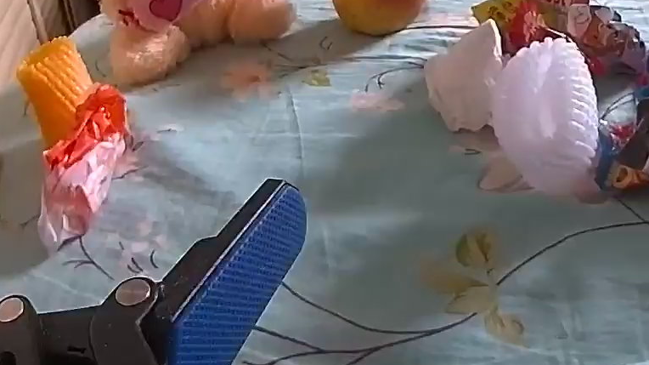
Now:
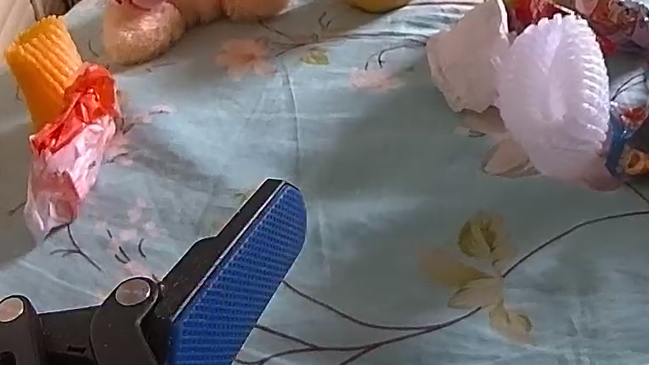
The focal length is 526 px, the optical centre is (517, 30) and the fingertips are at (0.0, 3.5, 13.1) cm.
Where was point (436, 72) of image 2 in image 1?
[433, 94]
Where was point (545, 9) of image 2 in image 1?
[537, 33]
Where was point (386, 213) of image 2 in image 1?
[386, 227]
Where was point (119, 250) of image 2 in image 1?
[131, 261]
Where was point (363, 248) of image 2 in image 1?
[365, 259]
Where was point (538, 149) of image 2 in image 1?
[530, 165]
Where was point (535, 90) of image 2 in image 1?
[527, 110]
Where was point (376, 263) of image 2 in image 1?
[377, 273]
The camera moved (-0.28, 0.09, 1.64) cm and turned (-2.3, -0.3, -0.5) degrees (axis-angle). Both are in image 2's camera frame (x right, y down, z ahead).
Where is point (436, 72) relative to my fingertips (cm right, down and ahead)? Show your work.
Same point in image 1: (433, 94)
Lens distortion: small
Without the rotation = (433, 94) rotated by (2.3, 0.3, 0.5) degrees = (436, 72)
Parallax in x = 436 − 436 = 0 px, too small to triangulate
Depth by eye ≈ 32.5 cm
Right of the camera = (x − centre x) × depth / focal length = (436 − 517) × 32.5 / 526 = -5.0 cm
Down from the camera = (y − centre y) × depth / focal length = (72 − 30) × 32.5 / 526 = 2.6 cm
Offset = (right, down, depth) − fingertips = (-5.0, 2.6, 32.5) − (0.0, 3.5, 13.1) = (-5.0, -0.9, 19.4) cm
Between the fingers? no
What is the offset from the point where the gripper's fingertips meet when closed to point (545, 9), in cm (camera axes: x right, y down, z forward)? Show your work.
Same point in image 1: (537, 33)
Lens distortion: small
Without the rotation = (537, 33) rotated by (2.3, 0.3, 0.5) degrees = (540, 12)
Parallax in x = 540 − 545 = -5 px, too small to triangulate
Depth by eye ≈ 34.7 cm
Right of the camera = (x − centre x) × depth / focal length = (545 − 517) × 34.7 / 526 = 1.8 cm
Down from the camera = (y − centre y) × depth / focal length = (9 − 30) × 34.7 / 526 = -1.4 cm
Offset = (right, down, depth) − fingertips = (1.8, -1.4, 34.7) − (0.0, 3.5, 13.1) = (1.8, -4.9, 21.6) cm
Between the fingers? no
